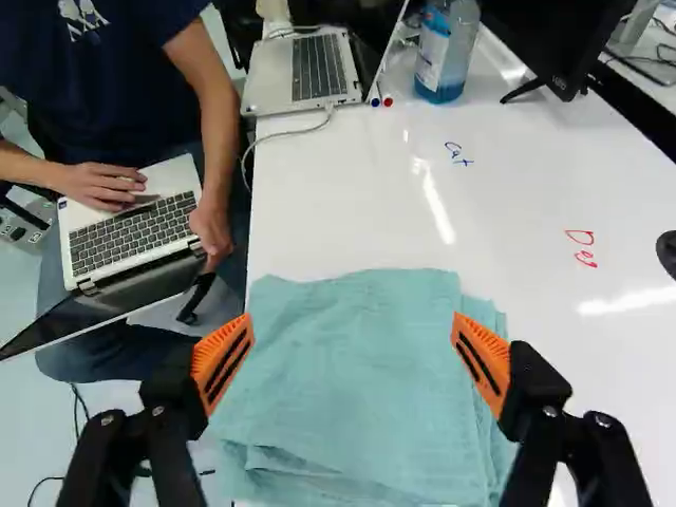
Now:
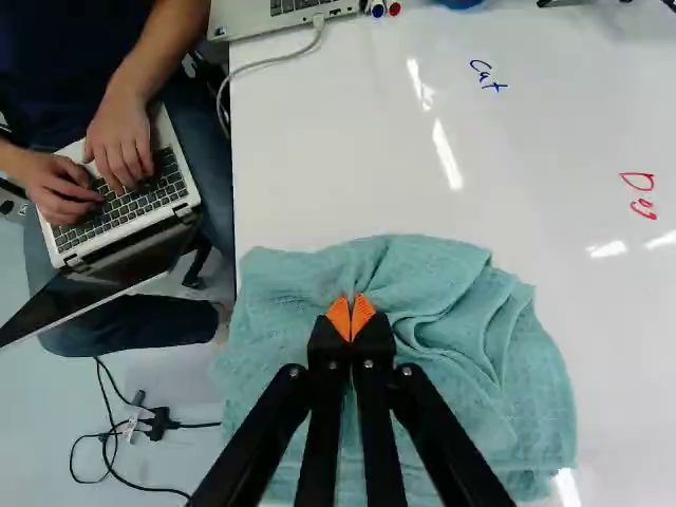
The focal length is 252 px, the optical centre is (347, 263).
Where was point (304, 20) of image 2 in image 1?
[318, 106]
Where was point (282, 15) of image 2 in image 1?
[301, 100]
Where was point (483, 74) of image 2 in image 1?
[454, 152]
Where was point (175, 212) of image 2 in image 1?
[189, 245]
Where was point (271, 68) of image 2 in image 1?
[290, 138]
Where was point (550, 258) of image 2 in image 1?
[509, 295]
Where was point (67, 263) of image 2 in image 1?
[79, 286]
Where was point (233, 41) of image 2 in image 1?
[260, 117]
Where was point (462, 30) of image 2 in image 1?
[440, 119]
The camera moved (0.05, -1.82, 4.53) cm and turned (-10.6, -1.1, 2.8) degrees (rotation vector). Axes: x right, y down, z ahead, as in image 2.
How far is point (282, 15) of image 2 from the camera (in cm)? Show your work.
Same point in image 1: (301, 100)
Lens distortion: too large to triangulate
Depth by eye ≈ 34.4 cm
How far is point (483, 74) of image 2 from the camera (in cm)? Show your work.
Same point in image 1: (454, 152)
Lens distortion: small
Without the rotation = (454, 152) rotated by (10.6, 1.1, -2.8) degrees = (465, 83)
Parallax in x = 465 - 483 = -18 px
Pixels from centre = 465 - 347 = 118 px
Depth = (focal length · move right - pixels from centre · move ahead) / parallax = (252 · 0.05 - 118 · 4.53) / (-18) = (12.6 - 534.54) / (-18) = -521.94 / (-18) = 29.0 cm
